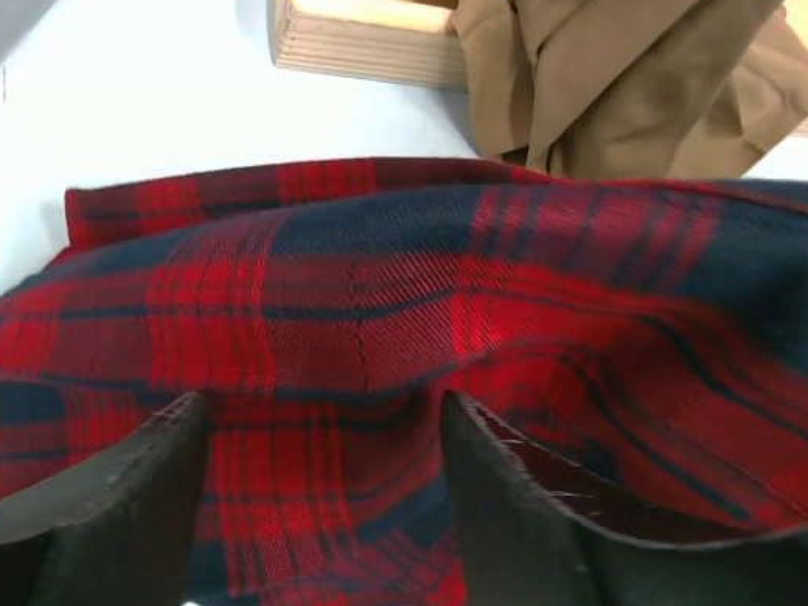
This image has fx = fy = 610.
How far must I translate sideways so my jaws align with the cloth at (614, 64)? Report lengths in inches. 5.5 in right
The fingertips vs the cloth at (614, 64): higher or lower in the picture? lower
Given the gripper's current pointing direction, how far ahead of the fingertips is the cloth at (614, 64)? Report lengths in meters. ~0.196 m
